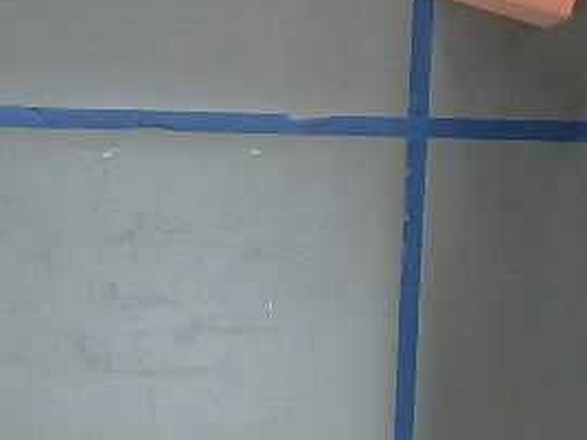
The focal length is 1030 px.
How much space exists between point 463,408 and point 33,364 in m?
0.22

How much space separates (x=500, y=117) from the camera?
50.0cm

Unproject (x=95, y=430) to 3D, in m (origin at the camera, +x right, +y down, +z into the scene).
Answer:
(-0.104, 0.110, 0.535)

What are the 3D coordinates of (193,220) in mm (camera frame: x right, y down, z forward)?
(-50, 0, 517)

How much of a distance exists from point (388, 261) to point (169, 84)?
139 millimetres

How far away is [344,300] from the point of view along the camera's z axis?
0.52 meters

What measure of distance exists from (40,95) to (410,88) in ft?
0.60

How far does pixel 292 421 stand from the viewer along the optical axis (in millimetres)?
527

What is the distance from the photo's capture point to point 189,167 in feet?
1.69

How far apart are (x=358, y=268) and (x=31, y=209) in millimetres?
167

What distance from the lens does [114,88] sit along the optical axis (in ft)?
1.68

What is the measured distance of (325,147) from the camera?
50.8cm

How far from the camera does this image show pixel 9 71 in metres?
0.51

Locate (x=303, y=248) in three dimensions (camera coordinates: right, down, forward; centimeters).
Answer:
(0.5, 1.4, 51.5)

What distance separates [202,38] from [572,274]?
0.22 m

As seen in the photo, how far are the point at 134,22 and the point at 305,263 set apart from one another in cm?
14.4

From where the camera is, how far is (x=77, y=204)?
1.706 ft

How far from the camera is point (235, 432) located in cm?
53.0
